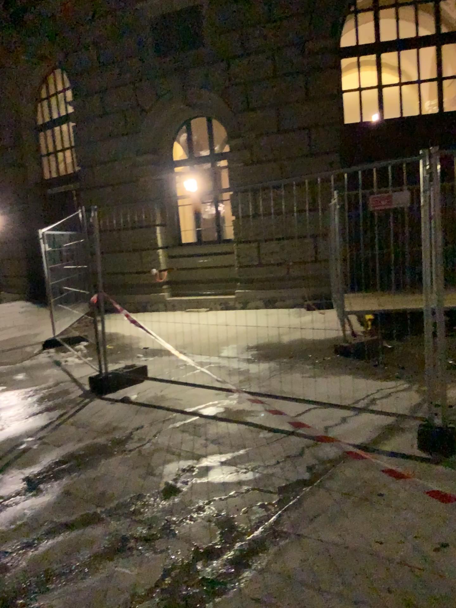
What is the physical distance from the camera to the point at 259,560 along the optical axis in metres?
2.34

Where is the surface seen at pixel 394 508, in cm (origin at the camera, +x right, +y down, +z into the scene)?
(87, 110, 264)

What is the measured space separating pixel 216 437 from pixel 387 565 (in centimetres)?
179

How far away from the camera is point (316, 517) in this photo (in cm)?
263

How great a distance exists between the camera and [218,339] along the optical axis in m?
4.53

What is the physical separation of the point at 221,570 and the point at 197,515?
48 cm

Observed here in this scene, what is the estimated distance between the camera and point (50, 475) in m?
3.38

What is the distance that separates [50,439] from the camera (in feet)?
13.2

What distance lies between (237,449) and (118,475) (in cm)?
84

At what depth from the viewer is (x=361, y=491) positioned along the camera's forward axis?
2.84 m

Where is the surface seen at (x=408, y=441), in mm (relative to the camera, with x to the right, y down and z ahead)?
(1174, 934, 3273)

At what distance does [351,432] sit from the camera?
3.62 metres

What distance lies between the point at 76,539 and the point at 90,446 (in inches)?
49.3

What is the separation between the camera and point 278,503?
9.21 ft

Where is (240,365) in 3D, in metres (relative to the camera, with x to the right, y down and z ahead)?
(0.11, 0.60, 4.42)

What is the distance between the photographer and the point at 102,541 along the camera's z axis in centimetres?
257
